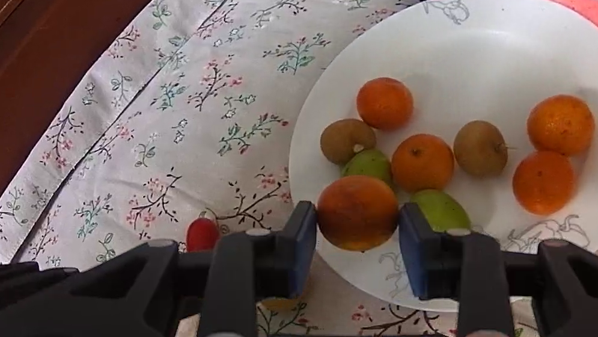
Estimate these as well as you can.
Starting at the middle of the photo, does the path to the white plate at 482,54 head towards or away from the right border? towards
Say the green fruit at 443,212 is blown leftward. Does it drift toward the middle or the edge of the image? the middle
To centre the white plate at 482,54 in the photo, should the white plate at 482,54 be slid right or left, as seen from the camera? left
